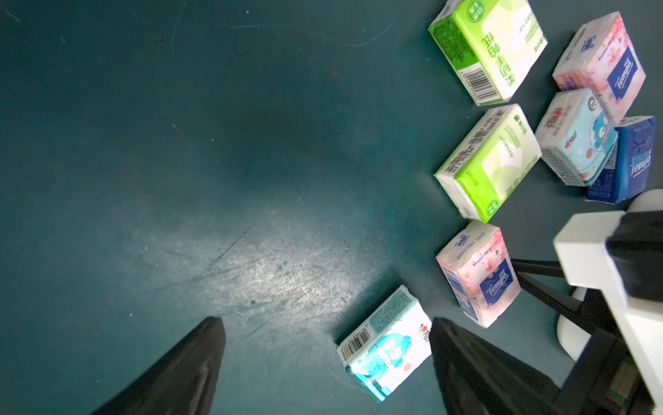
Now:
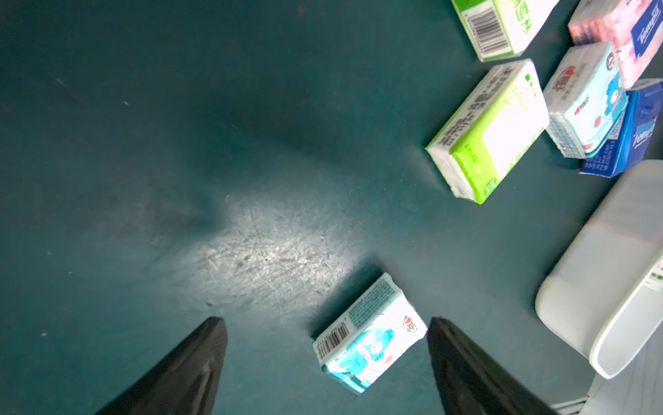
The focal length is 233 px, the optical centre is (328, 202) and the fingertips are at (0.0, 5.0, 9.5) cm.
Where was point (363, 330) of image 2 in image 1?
[383, 334]
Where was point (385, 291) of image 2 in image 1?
[402, 300]
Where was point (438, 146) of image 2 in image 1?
[445, 173]
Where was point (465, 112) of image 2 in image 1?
[466, 146]
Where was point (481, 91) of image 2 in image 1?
[479, 129]
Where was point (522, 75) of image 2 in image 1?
[512, 116]
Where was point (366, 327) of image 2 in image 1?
[386, 332]
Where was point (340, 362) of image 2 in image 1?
[363, 364]
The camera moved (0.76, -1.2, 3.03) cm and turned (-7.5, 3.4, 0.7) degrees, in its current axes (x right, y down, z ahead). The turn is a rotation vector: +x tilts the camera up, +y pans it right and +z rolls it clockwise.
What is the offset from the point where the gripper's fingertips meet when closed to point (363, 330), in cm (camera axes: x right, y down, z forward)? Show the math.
Same point in image 1: (383, 334)
Lens distortion: small
Corrected for the turn = (383, 334) rotated by (7.5, -3.4, -0.7) degrees = (367, 294)
Parallax in y = 294 − 330 = -36 px
Pixels from centre = 294 − 202 = 92 px
Depth = (focal length × move down − pixels from centre × move ahead) ÷ parallax = (233 × (-1.2) − 92 × 3.03) ÷ (-36) = (-279.6 − 278.76) ÷ (-36) = -558.36 ÷ (-36) = 15.5 cm
Right of the camera ≈ 2.3 cm
Down from the camera ≈ 8.0 cm
From the fingertips = (right, down, depth) − fingertips = (2.3, 8.0, 15.5) − (0.0, 5.0, 9.5) = (2.3, 3.0, 6.0) cm
Between the fingers? no
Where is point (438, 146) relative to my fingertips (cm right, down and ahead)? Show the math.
Same point in image 1: (445, 173)
Lens distortion: small
Corrected for the turn = (445, 173) rotated by (7.5, -3.4, -0.7) degrees = (430, 141)
Parallax in x = 430 − 438 = -8 px, too small to triangulate
Estimated depth ≈ 15.1 cm
Right of the camera ≈ 7.1 cm
Down from the camera ≈ -3.4 cm
From the fingertips = (right, down, depth) − fingertips = (7.1, -3.4, 15.1) − (0.0, 5.0, 9.5) = (7.1, -8.4, 5.6) cm
Between the fingers? no
